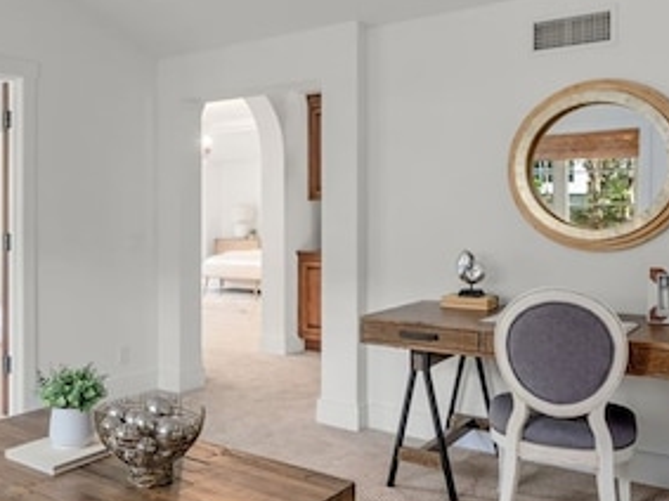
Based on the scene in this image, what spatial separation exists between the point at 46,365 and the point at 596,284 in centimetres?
309

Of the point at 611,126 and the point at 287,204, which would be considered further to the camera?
the point at 287,204

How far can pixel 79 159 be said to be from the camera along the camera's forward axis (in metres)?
4.40

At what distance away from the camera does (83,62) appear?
4.41 metres

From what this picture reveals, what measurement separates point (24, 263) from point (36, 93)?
1040 millimetres

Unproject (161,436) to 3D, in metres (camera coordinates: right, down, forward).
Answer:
(-0.49, 0.52, 2.02)

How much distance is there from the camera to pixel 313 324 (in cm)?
660

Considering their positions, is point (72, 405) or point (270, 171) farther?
point (270, 171)

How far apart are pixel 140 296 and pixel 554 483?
2.78 m

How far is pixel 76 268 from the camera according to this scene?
174 inches

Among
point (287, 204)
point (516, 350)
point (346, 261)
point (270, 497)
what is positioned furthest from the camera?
point (287, 204)

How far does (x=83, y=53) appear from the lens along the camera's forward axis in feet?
14.4

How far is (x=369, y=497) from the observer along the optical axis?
338cm

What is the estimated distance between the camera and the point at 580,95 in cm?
372

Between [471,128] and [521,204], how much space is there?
49 centimetres

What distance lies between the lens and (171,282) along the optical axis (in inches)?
197

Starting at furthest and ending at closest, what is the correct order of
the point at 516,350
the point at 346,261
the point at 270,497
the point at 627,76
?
the point at 346,261
the point at 627,76
the point at 516,350
the point at 270,497

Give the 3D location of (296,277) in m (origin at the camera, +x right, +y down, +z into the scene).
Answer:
(-0.37, 0.24, 6.55)

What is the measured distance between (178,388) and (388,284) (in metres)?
1.76

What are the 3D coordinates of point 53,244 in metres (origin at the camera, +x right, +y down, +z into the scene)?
(-1.75, -0.03, 4.26)

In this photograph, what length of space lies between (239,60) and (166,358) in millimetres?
2156

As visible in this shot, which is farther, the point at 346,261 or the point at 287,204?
the point at 287,204

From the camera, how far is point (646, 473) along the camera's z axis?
3.71 m
